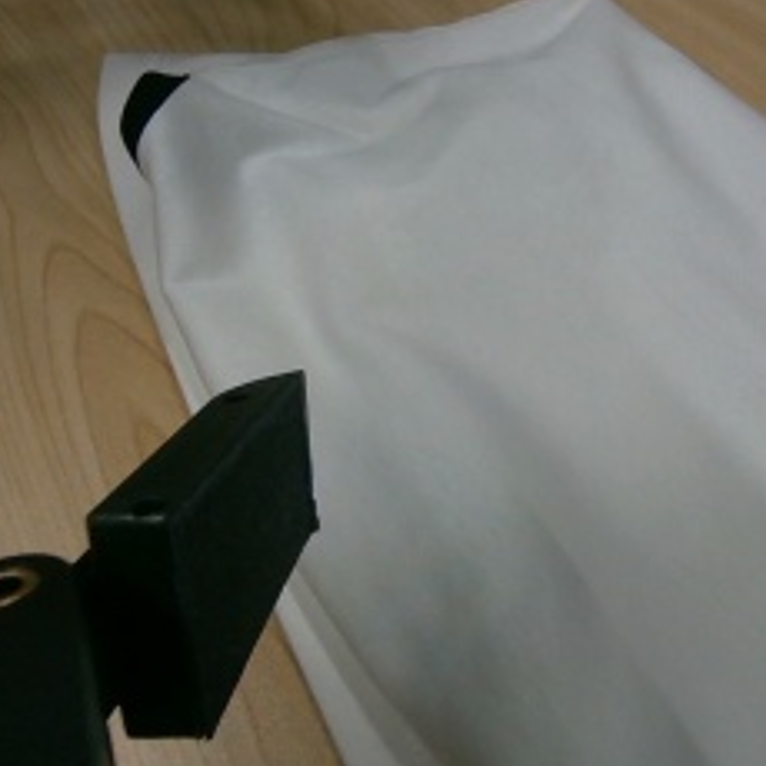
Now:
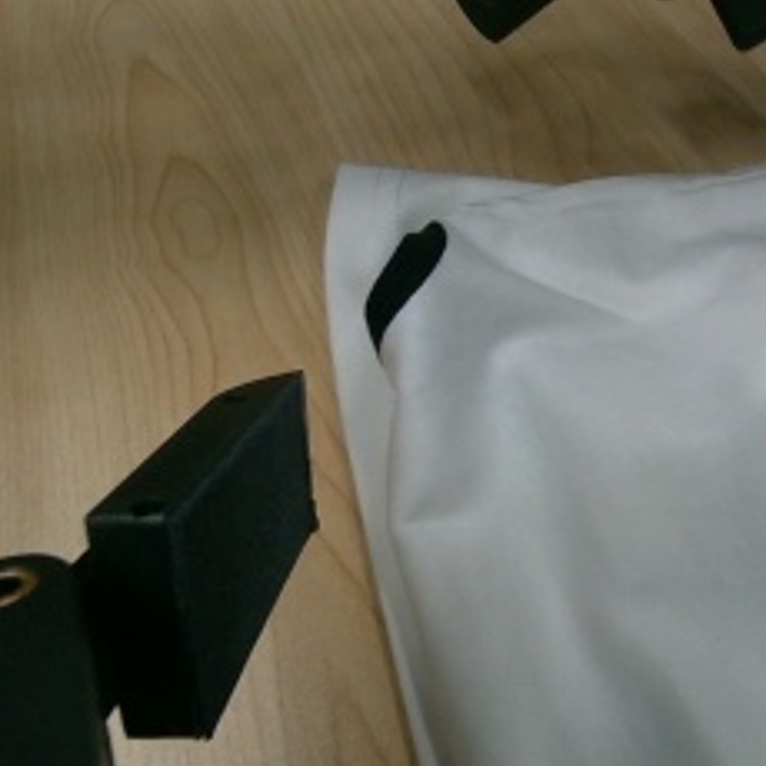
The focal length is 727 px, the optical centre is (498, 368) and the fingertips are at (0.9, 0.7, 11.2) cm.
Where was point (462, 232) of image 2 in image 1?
[217, 89]
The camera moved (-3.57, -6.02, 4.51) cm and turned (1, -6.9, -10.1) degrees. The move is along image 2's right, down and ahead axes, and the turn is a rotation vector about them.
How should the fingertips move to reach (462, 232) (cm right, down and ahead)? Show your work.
Match in image 1: (217, 89)
Lens distortion: small
With the camera's turn undone = (217, 89) rotated by (-1, 6.9, 10.1) degrees = (364, 77)
Disparity in y = 77 - 232 = -155 px
Pixels from centre = 77 - 368 = -291 px
Depth = (focal length · move down - pixels from centre · move ahead) / disparity = (727 · (-6.02) - (-291) · 4.51) / (-155) = (-4376.54 - (-1312.41)) / (-155) = -3064.13 / (-155) = 19.8 cm
Right of the camera = (x - centre x) · depth / focal length = (462 - 498) · 19.8 / 727 = -1.0 cm
Down from the camera = (y - centre y) · depth / focal length = (232 - 368) · 19.8 / 727 = -3.7 cm
Offset = (right, down, depth) - fingertips = (-1.0, -3.7, 19.8) - (0.9, 0.7, 11.2) = (-1.9, -4.4, 8.6) cm
Between the fingers? no
